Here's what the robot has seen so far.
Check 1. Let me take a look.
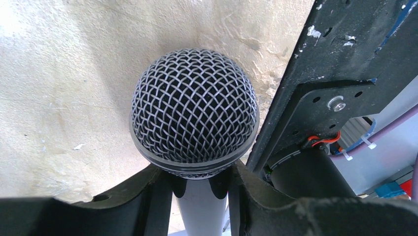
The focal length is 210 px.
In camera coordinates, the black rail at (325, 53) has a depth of 14 cm.
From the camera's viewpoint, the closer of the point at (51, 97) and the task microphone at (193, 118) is the task microphone at (193, 118).
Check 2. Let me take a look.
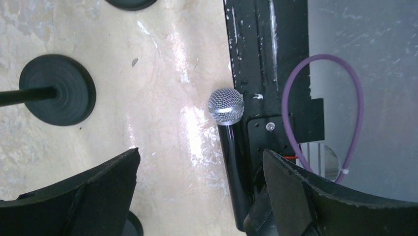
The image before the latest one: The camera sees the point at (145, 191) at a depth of 8 cm.
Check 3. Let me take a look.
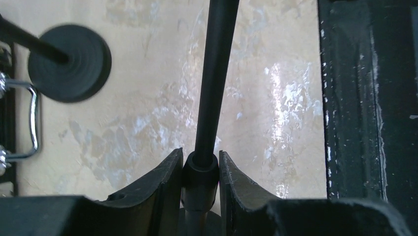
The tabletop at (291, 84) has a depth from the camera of 28 cm.
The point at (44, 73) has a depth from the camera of 28 cm.
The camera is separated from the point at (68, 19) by 30 cm.
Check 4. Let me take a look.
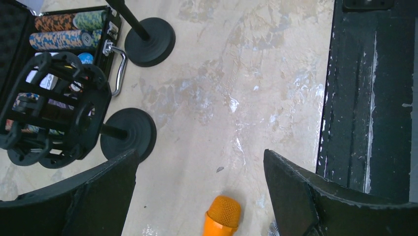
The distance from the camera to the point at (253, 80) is 37 cm.
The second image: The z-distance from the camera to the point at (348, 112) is 31 cm.
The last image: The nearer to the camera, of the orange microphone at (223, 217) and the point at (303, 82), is the orange microphone at (223, 217).
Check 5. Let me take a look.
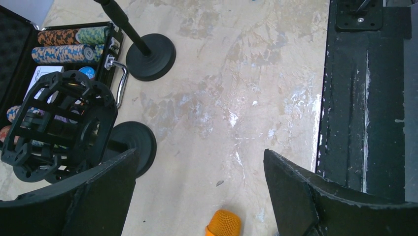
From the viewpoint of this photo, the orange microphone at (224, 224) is 29 cm away.
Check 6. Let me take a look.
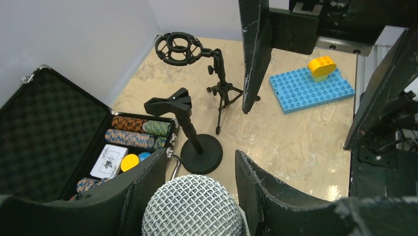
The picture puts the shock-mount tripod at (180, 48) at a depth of 45 cm.
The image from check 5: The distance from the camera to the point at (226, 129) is 37 cm.
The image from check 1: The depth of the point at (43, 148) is 13 cm.
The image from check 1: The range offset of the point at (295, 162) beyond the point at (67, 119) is 7 cm.
